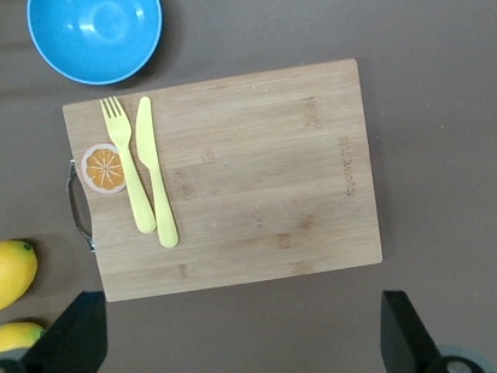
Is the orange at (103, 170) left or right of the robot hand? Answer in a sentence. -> To grasp the orange at (103, 170), the jaws have to slide left.
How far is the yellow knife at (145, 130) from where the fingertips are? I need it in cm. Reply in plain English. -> Straight-line range from the fingertips to the yellow knife: 38.0 centimetres.
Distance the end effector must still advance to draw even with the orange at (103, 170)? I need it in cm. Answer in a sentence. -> Ignoring sideways offset, the orange at (103, 170) is ahead of the fingertips along the tool axis by 35.6 centimetres.
